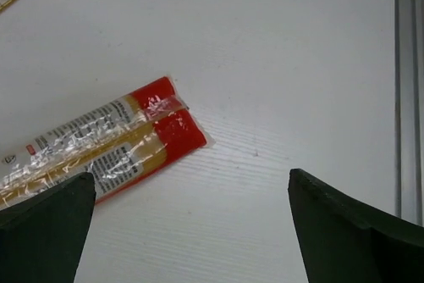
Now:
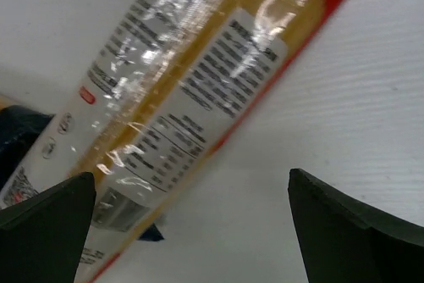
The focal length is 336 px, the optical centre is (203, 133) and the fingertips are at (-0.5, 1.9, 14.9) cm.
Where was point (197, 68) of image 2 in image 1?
[96, 160]
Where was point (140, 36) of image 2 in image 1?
[75, 133]
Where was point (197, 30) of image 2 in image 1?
[104, 143]
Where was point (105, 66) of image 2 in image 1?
[49, 140]
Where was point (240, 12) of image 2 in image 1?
[127, 144]
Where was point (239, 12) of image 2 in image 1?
[127, 143]
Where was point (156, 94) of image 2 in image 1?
[70, 164]
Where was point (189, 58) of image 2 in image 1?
[93, 154]
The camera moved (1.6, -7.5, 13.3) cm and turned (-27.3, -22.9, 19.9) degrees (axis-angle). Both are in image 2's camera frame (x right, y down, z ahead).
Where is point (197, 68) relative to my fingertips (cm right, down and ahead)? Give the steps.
Match in image 1: (96, 160)
Lens distortion: small
With the camera's turn undone = (96, 160) rotated by (27.3, 22.9, -19.9) degrees = (218, 9)
Shift in y = 9 - 68 = -59 px
Pixels from centre = 9 - 133 = -124 px
Depth = (focal length * move down - pixels from centre * move ahead) / shift = (336 * (-7.5) - (-124) * 13.3) / (-59) = (-2520 - (-1649.2)) / (-59) = -870.8 / (-59) = 14.8 cm
Right of the camera = (x - centre x) * depth / focal length = (197 - 203) * 14.8 / 336 = -0.3 cm
Down from the camera = (y - centre y) * depth / focal length = (68 - 133) * 14.8 / 336 = -2.9 cm
From the fingertips = (right, down, depth) - fingertips = (-0.3, -2.9, 14.8) - (-0.5, 1.9, 14.9) = (0.2, -4.8, -0.1) cm
Between the fingers? no
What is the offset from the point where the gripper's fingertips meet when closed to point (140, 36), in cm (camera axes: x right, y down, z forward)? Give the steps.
Match in image 1: (75, 133)
Lens distortion: small
With the camera's turn undone = (75, 133) rotated by (27.3, 22.9, -19.9) degrees = (189, -9)
Shift in x = 189 - 140 = 49 px
Pixels from centre = 189 - 203 = -14 px
Depth = (focal length * move right - pixels from centre * move ahead) / shift = (336 * 1.6 - (-14) * 13.3) / 49 = (537.6 - (-186.2)) / 49 = 723.8 / 49 = 14.8 cm
Right of the camera = (x - centre x) * depth / focal length = (140 - 203) * 14.8 / 336 = -2.8 cm
Down from the camera = (y - centre y) * depth / focal length = (36 - 133) * 14.8 / 336 = -4.3 cm
From the fingertips = (right, down, depth) - fingertips = (-2.8, -4.3, 14.8) - (-0.5, 1.9, 14.9) = (-2.3, -6.2, -0.1) cm
Between the fingers? no
